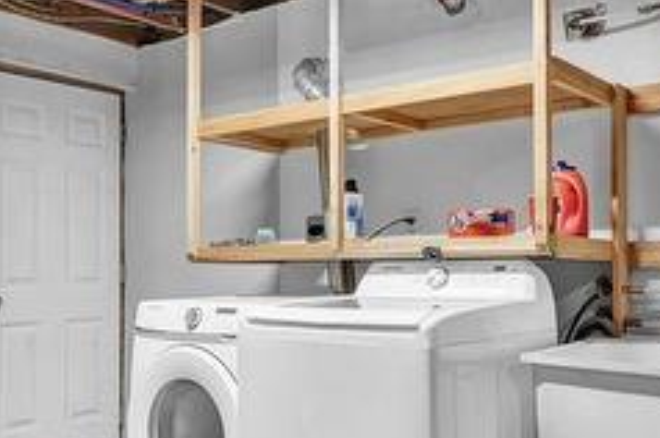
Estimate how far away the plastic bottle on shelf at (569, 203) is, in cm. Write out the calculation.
Edges: (567, 161), (569, 237)
Physical span ~ 24.3 cm
Apparent span = sqrt((569 - 567)**2 + (237 - 161)**2) = 76 px
Focal length ~ 750 px
Depth = focal length * physical span / apparent span = 750 * 24.3 / 76 = 239.8 cm
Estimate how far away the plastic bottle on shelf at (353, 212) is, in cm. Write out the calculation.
Edges: (352, 178), (355, 238)
Physical span ~ 22.1 cm
Apparent span = sqrt((355 - 352)**2 + (238 - 178)**2) = 60 px
Depth = focal length * physical span / apparent span = 750 * 22.1 / 60 = 276.2 cm
